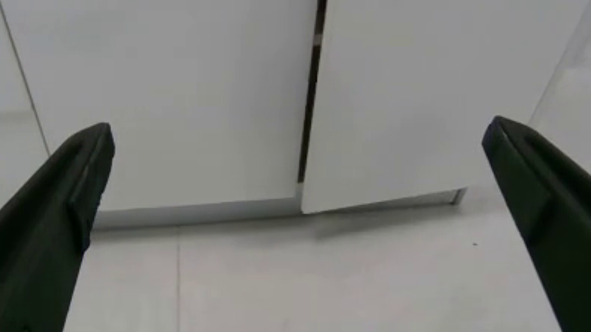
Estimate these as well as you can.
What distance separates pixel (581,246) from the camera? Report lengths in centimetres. It's about 9.4 cm away.
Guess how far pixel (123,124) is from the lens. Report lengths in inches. The camera is 27.4 in from pixel (123,124).
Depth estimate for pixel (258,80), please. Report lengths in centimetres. Roughly 69.3 cm.
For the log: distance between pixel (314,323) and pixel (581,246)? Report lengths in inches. About 29.4 in.
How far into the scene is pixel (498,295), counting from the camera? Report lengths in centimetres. Estimated at 87.6 cm.
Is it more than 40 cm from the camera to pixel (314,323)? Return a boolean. True
